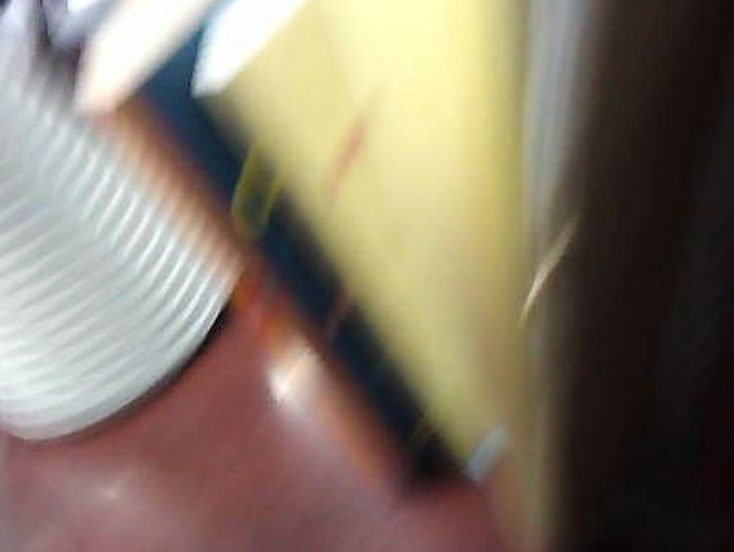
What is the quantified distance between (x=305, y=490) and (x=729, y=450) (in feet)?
0.678

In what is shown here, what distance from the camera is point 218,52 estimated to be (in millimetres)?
247

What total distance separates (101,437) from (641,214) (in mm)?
397

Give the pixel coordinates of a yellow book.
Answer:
(398, 141)

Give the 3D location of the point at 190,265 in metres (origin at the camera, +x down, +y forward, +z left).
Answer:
(-0.006, 0.504, 0.105)

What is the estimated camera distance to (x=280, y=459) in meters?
0.421

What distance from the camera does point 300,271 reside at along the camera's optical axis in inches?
11.61

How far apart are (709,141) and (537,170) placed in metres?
0.071

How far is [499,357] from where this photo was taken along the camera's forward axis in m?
0.186

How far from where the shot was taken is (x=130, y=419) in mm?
488

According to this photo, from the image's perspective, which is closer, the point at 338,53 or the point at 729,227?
the point at 729,227

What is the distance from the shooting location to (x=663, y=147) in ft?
0.519

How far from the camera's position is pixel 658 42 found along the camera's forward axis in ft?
0.423

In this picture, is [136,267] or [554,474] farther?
[136,267]

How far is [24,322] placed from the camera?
45.3cm

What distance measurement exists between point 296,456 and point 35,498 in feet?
0.542

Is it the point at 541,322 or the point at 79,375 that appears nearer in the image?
the point at 541,322

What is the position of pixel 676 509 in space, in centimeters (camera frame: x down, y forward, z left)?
(9.0, 31.2, -11.9)
